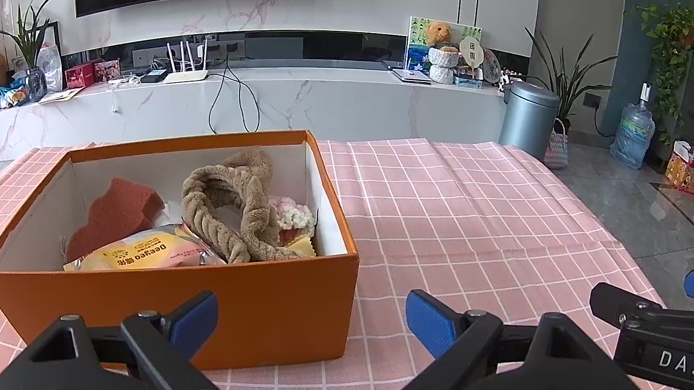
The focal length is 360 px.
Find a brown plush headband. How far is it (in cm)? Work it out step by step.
Position in the image: (233, 202)
Edge pixels: (189, 229), (272, 203)
Apparent size = sqrt((272 - 189)^2 + (229 - 203)^2) = 87 px
Real size ≈ 8.4 cm
Distance from the camera = focal length * real size / apparent size = 360 * 8.4 / 87 = 34.8 cm
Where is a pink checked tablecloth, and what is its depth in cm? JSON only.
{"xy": [454, 226], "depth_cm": 45.3}
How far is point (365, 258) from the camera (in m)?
0.40
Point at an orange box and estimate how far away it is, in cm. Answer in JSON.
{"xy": [262, 312], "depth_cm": 24.1}
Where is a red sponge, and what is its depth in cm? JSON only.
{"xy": [118, 212], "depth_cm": 33.4}
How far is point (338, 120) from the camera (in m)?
1.56
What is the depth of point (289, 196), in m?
0.43
